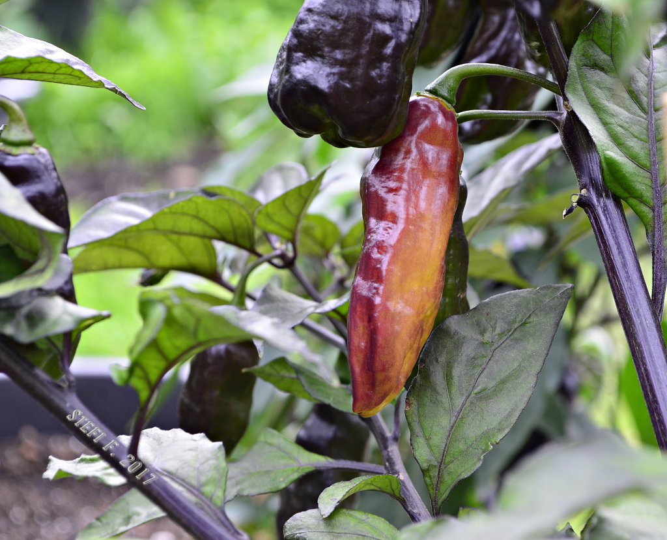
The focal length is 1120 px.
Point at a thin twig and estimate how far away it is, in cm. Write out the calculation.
Pixel: (398, 469)
Endpoints: (372, 416), (422, 520)
Size in pixels = √((422 − 372)² + (520 − 416)²) = 115 px
Physical size ≈ 4.3 cm
Depth = focal length × physical size / size in pixels = 1120 × 4.3 / 115 = 41.9 cm
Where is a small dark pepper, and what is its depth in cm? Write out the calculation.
Pixel: (219, 393)
Endpoints: (209, 438), (232, 344)
Size in pixels = √((232 − 209)² + (438 − 344)²) = 97 px
Physical size ≈ 4.4 cm
Depth = focal length × physical size / size in pixels = 1120 × 4.4 / 97 = 50.8 cm
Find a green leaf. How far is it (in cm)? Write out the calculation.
Pixel: (477, 381)
Endpoints: (423, 473), (550, 285)
Size in pixels = √((550 − 423)² + (473 − 285)²) = 227 px
Physical size ≈ 7.8 cm
Depth = focal length × physical size / size in pixels = 1120 × 7.8 / 227 = 38.5 cm
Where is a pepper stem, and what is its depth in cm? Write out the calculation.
Pixel: (479, 70)
Endpoints: (426, 86), (557, 85)
Size in pixels = √((557 − 426)² + (86 − 85)²) = 131 px
Physical size ≈ 4.5 cm
Depth = focal length × physical size / size in pixels = 1120 × 4.5 / 131 = 38.5 cm
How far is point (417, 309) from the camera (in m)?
0.376
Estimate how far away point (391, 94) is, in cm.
37.0
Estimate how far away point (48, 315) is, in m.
0.348
